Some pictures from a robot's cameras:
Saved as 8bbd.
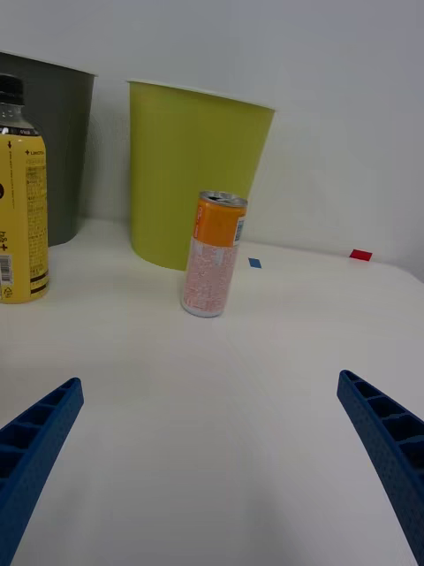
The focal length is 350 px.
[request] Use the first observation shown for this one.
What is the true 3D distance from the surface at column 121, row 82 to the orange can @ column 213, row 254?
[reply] Roughly 0.357m
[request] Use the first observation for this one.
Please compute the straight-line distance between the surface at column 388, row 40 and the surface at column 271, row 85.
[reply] Roughly 0.180m
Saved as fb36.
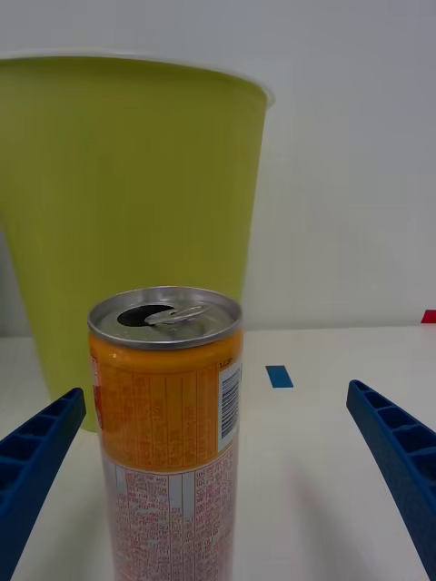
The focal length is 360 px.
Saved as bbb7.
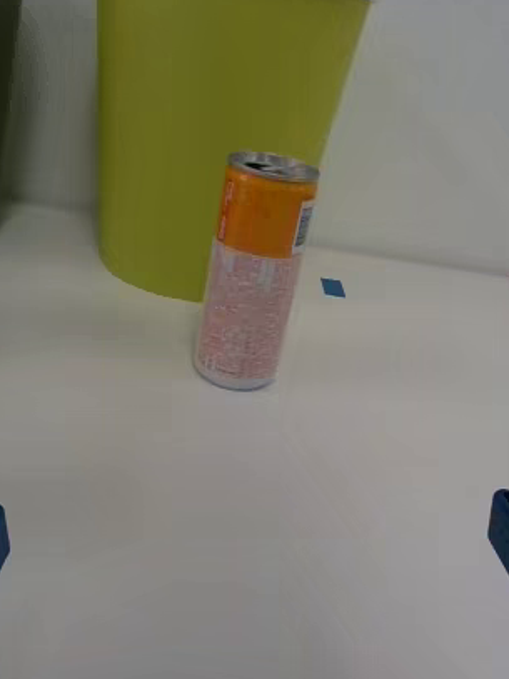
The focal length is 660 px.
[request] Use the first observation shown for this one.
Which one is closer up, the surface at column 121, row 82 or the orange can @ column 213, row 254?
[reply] The orange can @ column 213, row 254
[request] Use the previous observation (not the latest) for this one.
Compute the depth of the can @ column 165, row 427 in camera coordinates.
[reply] Roughly 0.106m
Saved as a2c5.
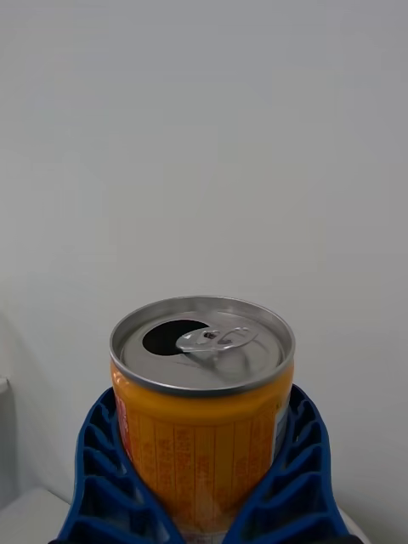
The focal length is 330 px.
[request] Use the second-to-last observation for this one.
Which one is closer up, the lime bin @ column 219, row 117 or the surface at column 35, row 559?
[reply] The surface at column 35, row 559
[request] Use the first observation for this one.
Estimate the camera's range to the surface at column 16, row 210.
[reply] Roughly 0.312m
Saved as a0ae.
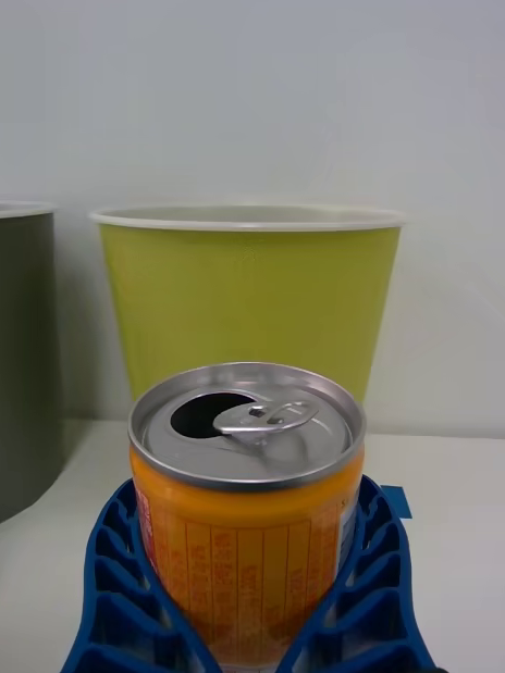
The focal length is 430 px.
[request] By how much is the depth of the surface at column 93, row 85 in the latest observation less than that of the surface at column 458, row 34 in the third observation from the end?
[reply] 0.232m
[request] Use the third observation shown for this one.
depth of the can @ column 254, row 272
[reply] Roughly 0.358m
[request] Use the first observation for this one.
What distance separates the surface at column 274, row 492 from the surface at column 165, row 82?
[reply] Roughly 0.554m
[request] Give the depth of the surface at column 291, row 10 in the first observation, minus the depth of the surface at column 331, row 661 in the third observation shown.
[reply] 0.249m
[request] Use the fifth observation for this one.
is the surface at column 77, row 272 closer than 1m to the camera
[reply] Yes
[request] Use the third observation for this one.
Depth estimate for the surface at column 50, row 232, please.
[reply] Roughly 0.567m
